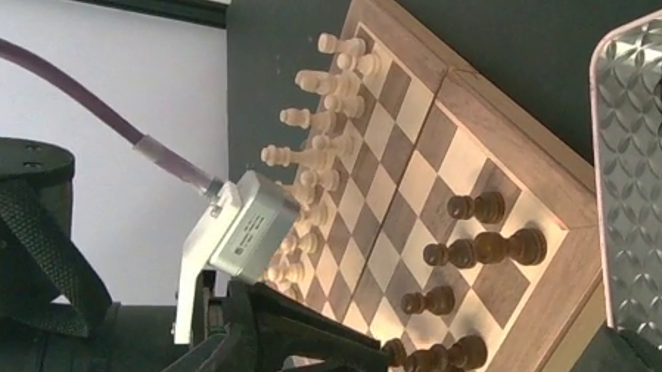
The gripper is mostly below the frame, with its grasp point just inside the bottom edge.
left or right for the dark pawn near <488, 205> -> Right.
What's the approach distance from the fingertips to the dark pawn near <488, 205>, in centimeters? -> Around 17.2 centimetres.
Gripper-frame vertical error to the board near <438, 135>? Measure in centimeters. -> Down by 5.8 centimetres.
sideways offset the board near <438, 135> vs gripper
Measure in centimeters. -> Right by 1.2 centimetres.
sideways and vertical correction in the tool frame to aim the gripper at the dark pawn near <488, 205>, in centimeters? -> Right by 3.4 centimetres, down by 6.9 centimetres.
